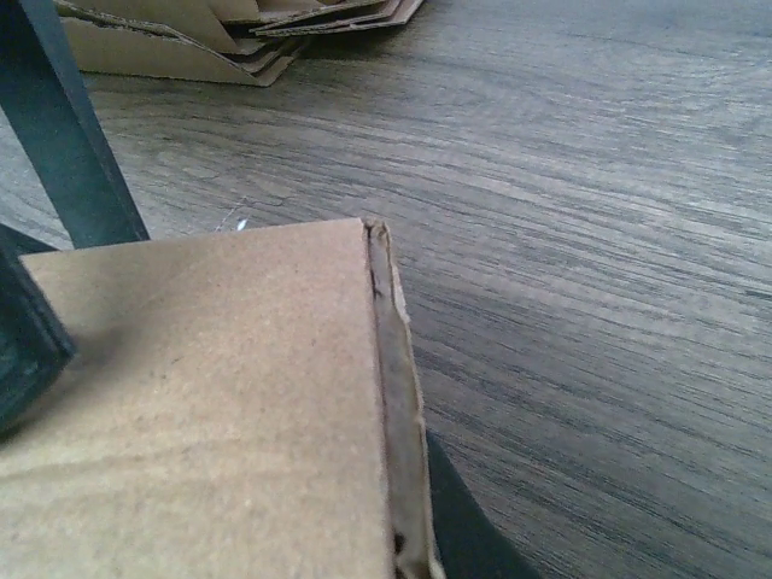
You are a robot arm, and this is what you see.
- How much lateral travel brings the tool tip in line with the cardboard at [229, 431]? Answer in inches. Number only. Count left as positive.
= 0.6
